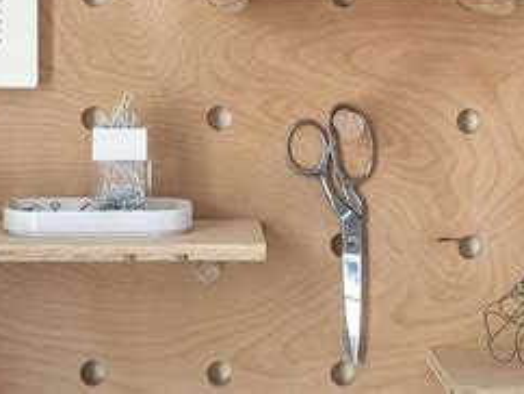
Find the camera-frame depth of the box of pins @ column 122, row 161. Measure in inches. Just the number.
62.6
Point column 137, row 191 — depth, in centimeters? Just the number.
158.4
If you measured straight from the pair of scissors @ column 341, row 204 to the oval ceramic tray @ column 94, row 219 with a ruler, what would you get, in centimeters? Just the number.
22.2
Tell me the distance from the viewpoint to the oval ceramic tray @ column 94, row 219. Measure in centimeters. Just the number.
155.8
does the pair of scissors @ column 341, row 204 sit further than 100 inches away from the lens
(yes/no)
No.
